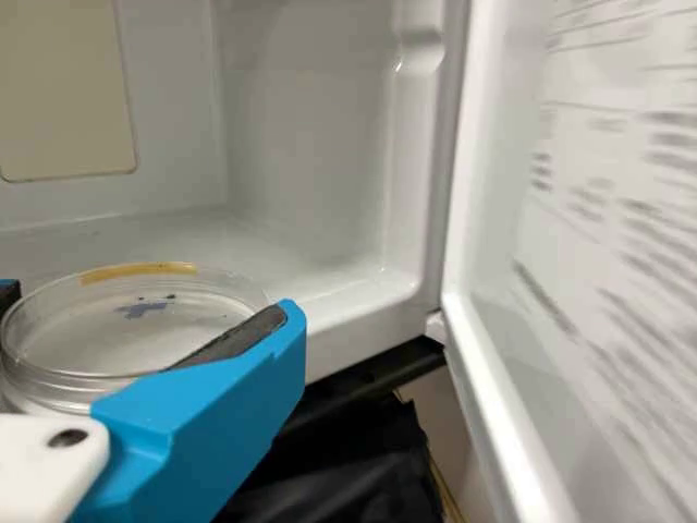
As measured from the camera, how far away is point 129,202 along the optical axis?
0.40 metres

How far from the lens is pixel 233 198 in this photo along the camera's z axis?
43.1 cm

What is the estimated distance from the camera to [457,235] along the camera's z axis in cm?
23.7

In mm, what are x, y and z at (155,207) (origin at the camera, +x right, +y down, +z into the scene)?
(-164, -45, 417)

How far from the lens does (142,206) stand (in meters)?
0.41

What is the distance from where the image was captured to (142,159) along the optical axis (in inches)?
15.78

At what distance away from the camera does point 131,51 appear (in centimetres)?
36.8

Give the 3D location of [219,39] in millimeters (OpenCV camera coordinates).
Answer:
(-102, -174, 389)

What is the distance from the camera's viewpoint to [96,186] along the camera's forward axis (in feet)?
1.27

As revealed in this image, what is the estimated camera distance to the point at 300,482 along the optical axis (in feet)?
0.74

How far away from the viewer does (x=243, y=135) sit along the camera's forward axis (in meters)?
0.39
